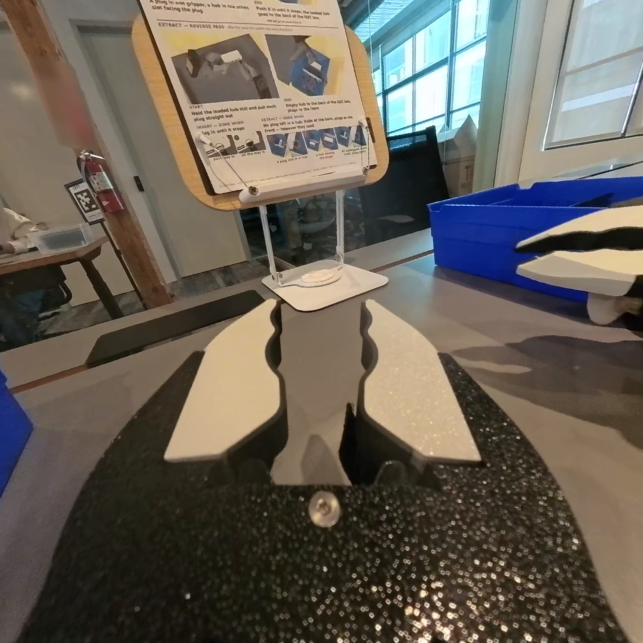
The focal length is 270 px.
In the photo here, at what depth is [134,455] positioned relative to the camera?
6.2cm

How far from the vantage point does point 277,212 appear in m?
3.90

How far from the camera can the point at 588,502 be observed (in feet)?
0.46

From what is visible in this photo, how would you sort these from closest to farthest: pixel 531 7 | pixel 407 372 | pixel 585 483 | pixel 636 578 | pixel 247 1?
pixel 407 372
pixel 636 578
pixel 585 483
pixel 247 1
pixel 531 7

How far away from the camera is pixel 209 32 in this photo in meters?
0.34

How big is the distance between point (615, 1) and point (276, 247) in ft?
13.86

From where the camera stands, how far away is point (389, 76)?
4730 millimetres

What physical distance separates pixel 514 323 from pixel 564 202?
0.31m

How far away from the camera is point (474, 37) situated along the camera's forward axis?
347.1 cm

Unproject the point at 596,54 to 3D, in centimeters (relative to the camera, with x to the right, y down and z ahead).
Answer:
(278.1, -270.0, 272.7)

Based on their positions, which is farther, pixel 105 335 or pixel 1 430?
pixel 105 335

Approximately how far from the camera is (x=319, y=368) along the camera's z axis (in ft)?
0.89

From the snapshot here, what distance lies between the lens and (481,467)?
6.1 cm

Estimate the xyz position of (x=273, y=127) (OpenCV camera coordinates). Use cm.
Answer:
(-6.9, -27.5, 38.2)

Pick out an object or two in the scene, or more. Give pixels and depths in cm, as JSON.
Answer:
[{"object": "instruction board", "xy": [261, 104], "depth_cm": 37.4}, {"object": "black strip", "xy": [174, 323], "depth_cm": 43.0}, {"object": "grey table", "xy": [487, 334], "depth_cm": 28.0}]

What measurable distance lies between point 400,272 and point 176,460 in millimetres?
471

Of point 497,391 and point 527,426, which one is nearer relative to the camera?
point 527,426

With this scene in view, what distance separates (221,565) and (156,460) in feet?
0.10
